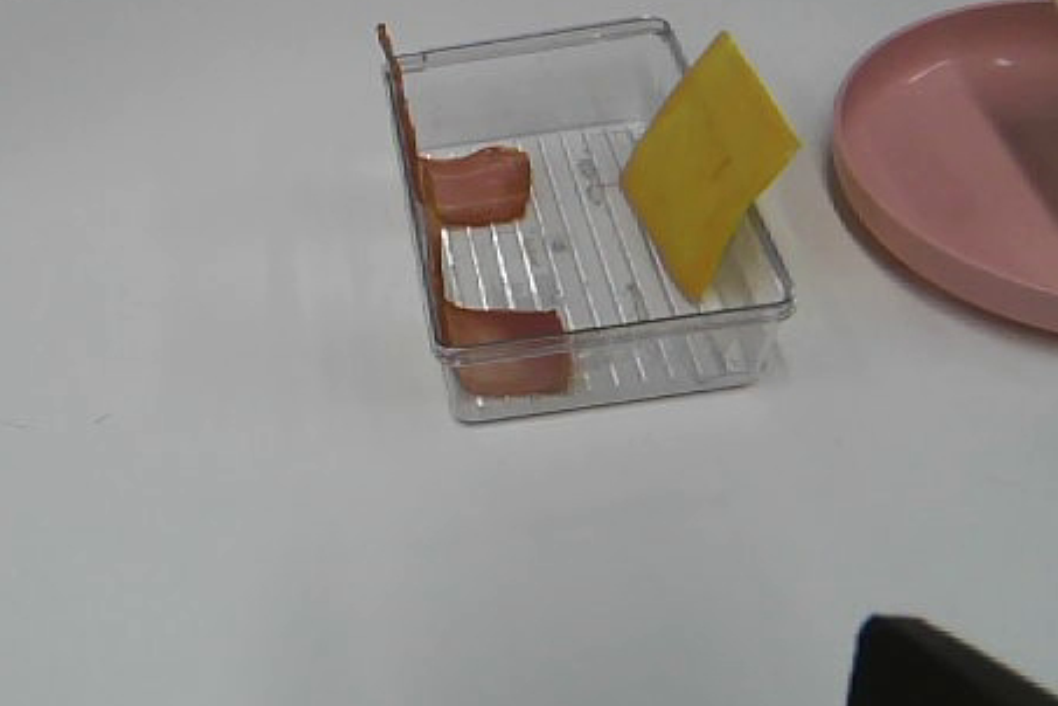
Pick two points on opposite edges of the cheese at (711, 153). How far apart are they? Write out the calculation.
Real span ≈ 7.9 cm
Opposite edges: (655, 242), (760, 79)
Span in the image = sqrt((760 - 655)^2 + (242 - 79)^2) = 194 px
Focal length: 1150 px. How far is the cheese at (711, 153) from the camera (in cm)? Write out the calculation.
Distance from the camera = focal length * real span / span in the image = 1150 * 7.9 / 194 = 46.8 cm
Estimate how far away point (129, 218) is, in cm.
55.4
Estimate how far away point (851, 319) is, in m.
0.474
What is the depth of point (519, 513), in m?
0.427
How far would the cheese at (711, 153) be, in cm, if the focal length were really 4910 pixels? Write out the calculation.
Distance from the camera = focal length * real span / span in the image = 4910 * 7.9 / 194 = 199.9 cm
